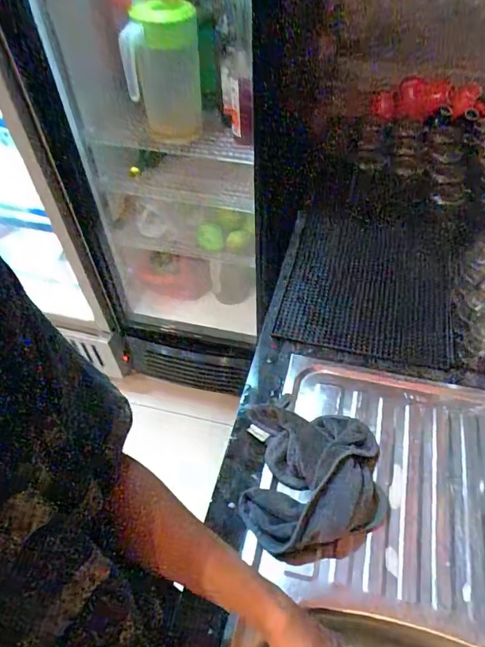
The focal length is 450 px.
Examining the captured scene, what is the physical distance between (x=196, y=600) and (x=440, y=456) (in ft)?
1.28

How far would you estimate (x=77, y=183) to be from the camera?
3.788 ft

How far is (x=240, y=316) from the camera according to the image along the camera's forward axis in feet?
4.68

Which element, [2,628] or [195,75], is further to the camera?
[195,75]

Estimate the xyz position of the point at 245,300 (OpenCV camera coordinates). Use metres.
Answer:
(0.009, -0.069, 1.383)

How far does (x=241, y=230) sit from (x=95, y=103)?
0.43 meters

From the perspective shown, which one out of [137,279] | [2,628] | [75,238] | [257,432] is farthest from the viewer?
[137,279]

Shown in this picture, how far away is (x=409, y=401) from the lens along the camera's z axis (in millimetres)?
675

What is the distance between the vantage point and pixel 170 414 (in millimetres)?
1635

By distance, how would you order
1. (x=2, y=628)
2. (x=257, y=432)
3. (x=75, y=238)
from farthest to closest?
(x=75, y=238)
(x=257, y=432)
(x=2, y=628)

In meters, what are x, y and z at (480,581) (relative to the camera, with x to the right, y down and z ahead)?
(0.289, 0.314, 0.521)

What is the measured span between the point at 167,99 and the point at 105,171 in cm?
26.6

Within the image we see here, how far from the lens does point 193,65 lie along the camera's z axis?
0.95m

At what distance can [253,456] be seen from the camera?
63.1cm

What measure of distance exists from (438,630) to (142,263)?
119.1 centimetres

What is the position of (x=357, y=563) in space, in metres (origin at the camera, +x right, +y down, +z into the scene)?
(0.140, 0.293, 0.529)

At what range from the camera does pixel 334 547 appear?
1.771 feet

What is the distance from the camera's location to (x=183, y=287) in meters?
1.43

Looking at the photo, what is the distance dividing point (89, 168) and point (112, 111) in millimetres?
162

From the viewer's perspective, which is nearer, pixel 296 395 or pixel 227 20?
pixel 296 395

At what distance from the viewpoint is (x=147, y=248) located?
4.488ft

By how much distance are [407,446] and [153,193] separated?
909 millimetres

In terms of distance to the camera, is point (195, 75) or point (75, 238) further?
point (75, 238)
